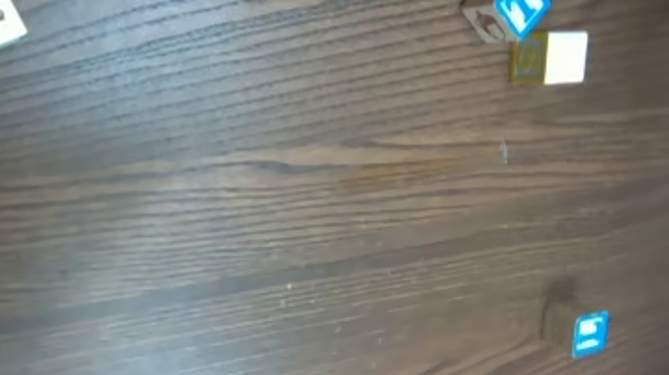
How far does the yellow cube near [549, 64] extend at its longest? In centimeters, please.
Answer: ~4.4 cm
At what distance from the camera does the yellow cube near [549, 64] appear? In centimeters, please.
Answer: ~35.8 cm
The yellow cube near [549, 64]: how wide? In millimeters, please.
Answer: ~30 mm
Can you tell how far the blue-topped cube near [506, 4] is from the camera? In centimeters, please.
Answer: ~33.7 cm
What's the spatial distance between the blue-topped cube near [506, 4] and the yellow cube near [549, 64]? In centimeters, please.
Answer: ~4.8 cm
